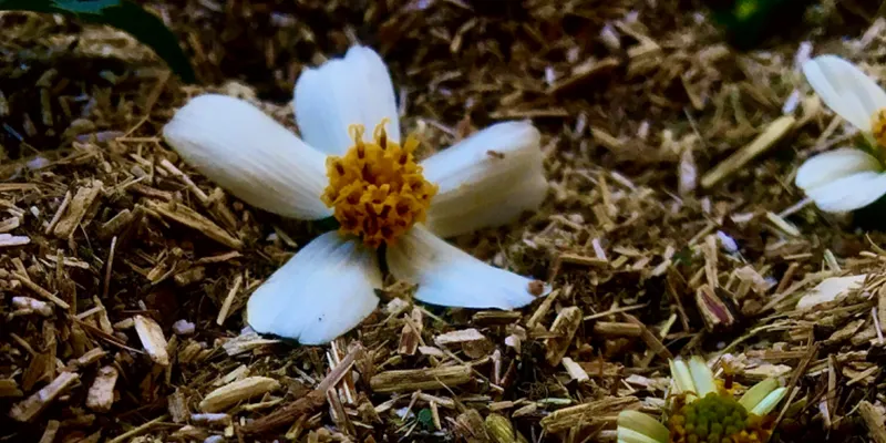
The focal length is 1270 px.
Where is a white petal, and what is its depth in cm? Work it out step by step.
Pixel: (249, 156)
Edge pixels: (176, 112), (329, 212)
Span in the image = sqrt((329 - 176)**2 + (212 - 112)**2) = 183 px
Actual span ~ 1.5 cm
Depth = focal length * actual span / span in the image = 1270 * 1.5 / 183 = 10.4 cm
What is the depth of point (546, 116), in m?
0.12
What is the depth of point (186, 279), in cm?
9.8
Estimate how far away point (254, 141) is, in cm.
10.6
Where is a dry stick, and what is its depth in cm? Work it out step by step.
Pixel: (305, 400)
Edge pixels: (244, 433), (361, 350)
Span in the image = sqrt((361 - 244)**2 + (433 - 350)**2) = 143 px
Actual span ~ 1.0 cm
Depth = focal length * actual span / span in the image = 1270 * 1.0 / 143 = 8.9 cm
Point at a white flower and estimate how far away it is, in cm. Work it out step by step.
Pixel: (362, 196)
Edge pixels: (163, 133), (548, 289)
Span in the image = sqrt((548 - 163)**2 + (289 - 133)**2) = 415 px
Actual span ~ 3.4 cm
Depth = focal length * actual span / span in the image = 1270 * 3.4 / 415 = 10.4 cm
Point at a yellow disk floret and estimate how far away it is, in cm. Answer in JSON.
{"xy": [377, 187], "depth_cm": 10.3}
